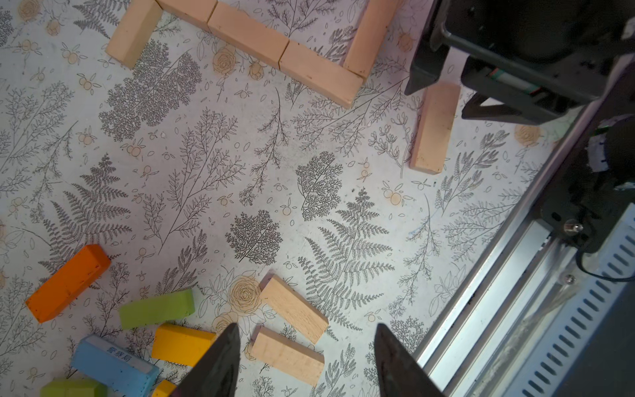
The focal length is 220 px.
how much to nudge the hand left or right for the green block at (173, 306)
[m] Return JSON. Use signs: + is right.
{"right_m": -0.145}
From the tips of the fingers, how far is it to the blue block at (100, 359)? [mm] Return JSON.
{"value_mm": 280}
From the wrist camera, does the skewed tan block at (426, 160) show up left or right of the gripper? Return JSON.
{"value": "right"}
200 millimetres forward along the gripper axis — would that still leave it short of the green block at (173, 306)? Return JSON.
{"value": false}
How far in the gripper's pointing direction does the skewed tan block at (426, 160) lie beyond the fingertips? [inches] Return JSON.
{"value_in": 6.6}
